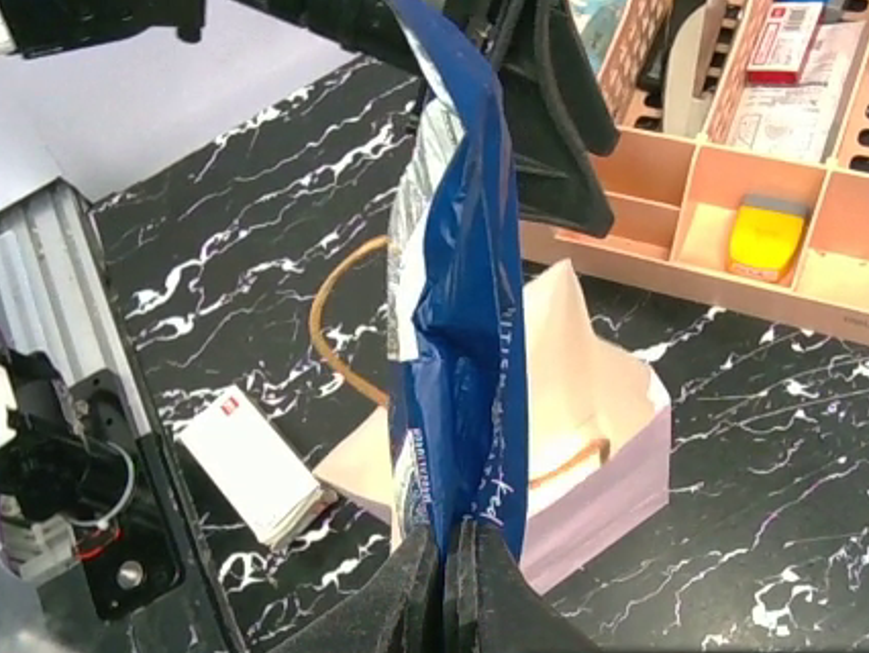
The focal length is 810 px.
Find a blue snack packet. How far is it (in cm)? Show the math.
Pixel: (457, 413)
Opposite edges: (450, 24), (461, 520)
Size in the image = √((461 - 450)² + (520 - 24)²) = 496 px
Real size ≈ 7.9 cm
Distance from the camera = focal length × real size / size in the image = 810 × 7.9 / 496 = 12.9 cm
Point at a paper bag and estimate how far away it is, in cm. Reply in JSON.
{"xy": [598, 407], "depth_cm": 35.0}
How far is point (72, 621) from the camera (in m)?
0.586
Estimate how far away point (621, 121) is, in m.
0.615
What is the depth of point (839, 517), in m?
0.499
